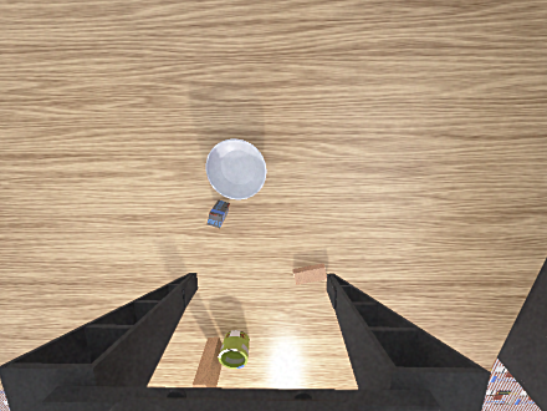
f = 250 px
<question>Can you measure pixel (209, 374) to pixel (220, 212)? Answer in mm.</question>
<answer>297</answer>
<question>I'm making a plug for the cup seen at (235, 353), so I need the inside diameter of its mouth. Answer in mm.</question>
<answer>46</answer>
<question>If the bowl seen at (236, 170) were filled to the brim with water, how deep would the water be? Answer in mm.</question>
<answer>19</answer>
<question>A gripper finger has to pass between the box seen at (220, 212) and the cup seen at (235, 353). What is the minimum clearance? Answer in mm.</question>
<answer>248</answer>
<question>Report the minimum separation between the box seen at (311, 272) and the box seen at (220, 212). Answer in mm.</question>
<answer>146</answer>
